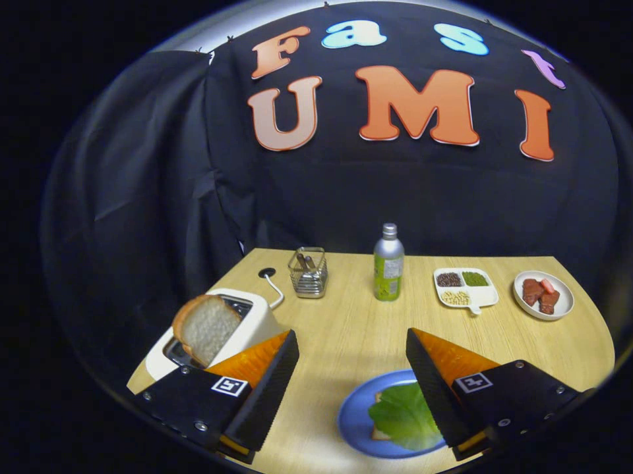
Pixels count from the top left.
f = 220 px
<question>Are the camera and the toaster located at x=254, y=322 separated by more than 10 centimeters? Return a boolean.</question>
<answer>True</answer>
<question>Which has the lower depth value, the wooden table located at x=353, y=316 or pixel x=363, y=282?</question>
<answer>I'd say the wooden table located at x=353, y=316.</answer>
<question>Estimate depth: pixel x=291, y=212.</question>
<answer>Somewhere near 87.9 centimeters.</answer>
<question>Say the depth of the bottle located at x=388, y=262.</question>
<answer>Roughly 40.7 centimeters.</answer>
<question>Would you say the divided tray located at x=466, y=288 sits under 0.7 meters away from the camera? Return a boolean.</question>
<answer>True</answer>
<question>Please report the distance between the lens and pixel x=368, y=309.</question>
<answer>Roughly 43.7 centimeters from the viewpoint.</answer>
